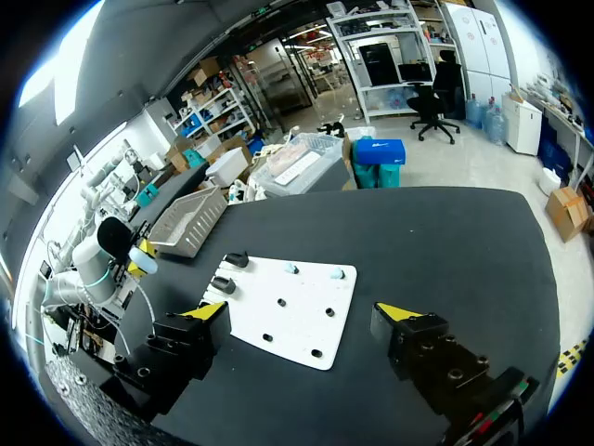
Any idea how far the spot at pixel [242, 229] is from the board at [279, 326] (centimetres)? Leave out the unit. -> 29.7
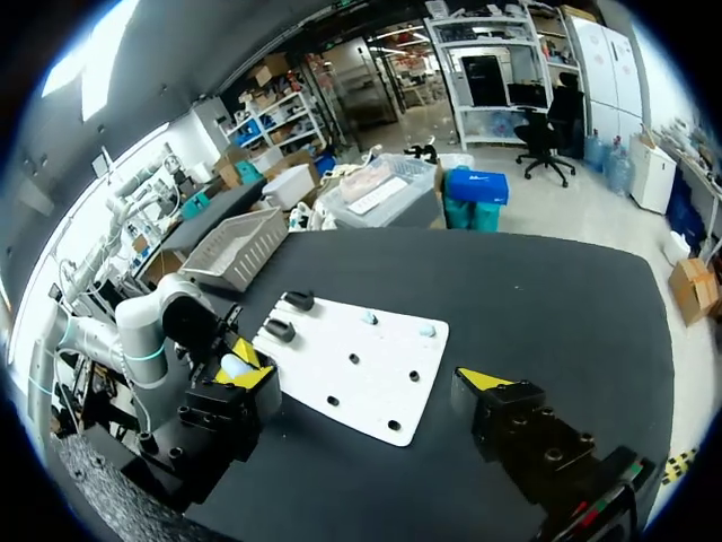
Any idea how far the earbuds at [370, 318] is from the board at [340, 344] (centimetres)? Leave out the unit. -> 5.5
